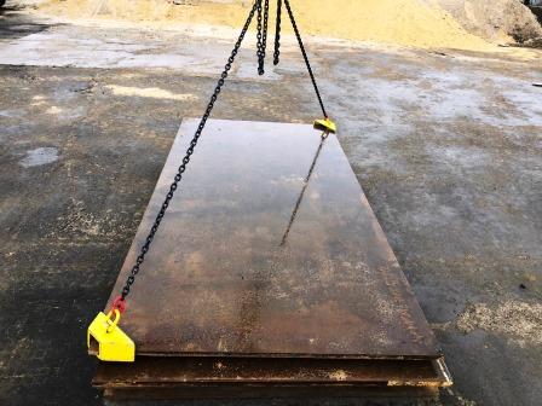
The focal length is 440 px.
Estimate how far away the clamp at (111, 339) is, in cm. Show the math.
Edge pixels: (115, 309), (115, 361)
Real span ≈ 22.5 cm
Apparent span = 361 - 309 = 52 px
Distance from the camera = focal length · real span / apparent span = 440 · 22.5 / 52 = 190.4 cm
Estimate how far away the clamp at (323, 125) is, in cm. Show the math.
Edge pixels: (314, 121), (336, 128)
Real span ≈ 23.9 cm
Apparent span = √((336 - 314)² + (128 - 121)²) = 23 px
Distance from the camera = focal length · real span / apparent span = 440 · 23.9 / 23 = 457.2 cm
